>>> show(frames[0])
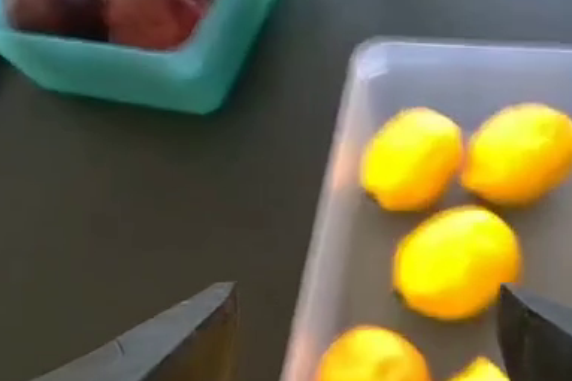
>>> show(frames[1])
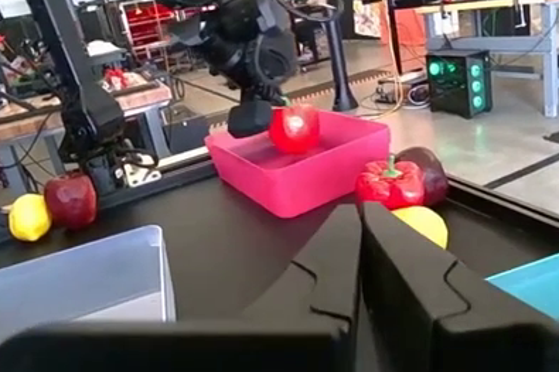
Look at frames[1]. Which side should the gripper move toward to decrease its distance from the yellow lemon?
Right

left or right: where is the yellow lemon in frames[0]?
Right

